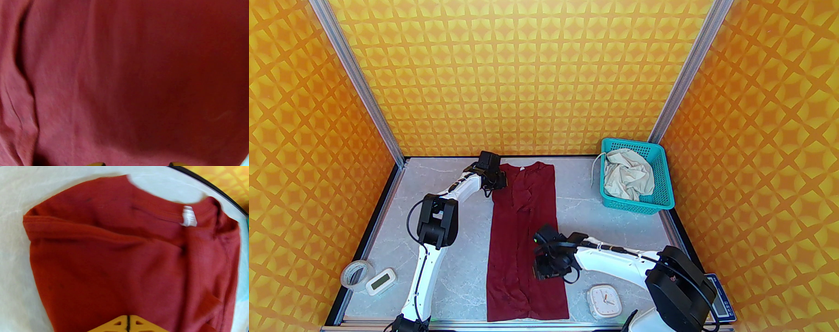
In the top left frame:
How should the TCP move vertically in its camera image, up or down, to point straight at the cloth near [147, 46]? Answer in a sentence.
The gripper, to aim squarely at the cloth near [147, 46], must move in the image up.
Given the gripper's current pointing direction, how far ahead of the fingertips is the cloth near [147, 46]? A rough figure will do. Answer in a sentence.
Only counting the approach direction, the cloth near [147, 46] is forward of the fingertip plane by 36 millimeters.
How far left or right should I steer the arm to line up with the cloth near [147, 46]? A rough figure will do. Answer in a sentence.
I need to move sideways to line up with the cloth near [147, 46], and the move is 6 millimeters right.
